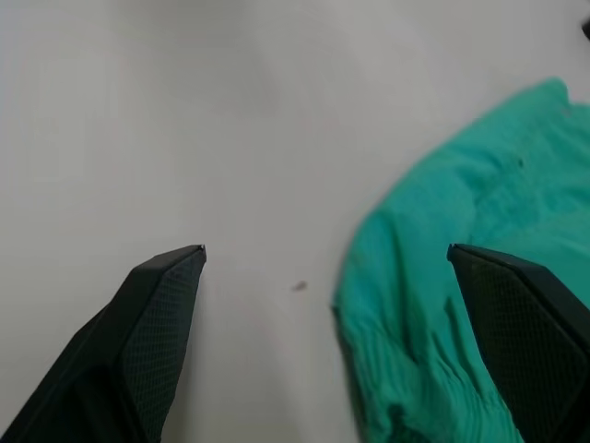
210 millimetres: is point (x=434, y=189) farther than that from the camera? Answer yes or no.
no
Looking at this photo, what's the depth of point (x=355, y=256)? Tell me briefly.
Point (x=355, y=256) sits about 137 millimetres away.
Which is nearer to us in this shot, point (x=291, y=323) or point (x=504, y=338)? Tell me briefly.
Pretty sure it's point (x=504, y=338).
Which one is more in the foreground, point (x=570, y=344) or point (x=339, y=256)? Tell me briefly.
That would be point (x=570, y=344).
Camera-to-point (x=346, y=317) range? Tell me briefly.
It's 127 millimetres away.
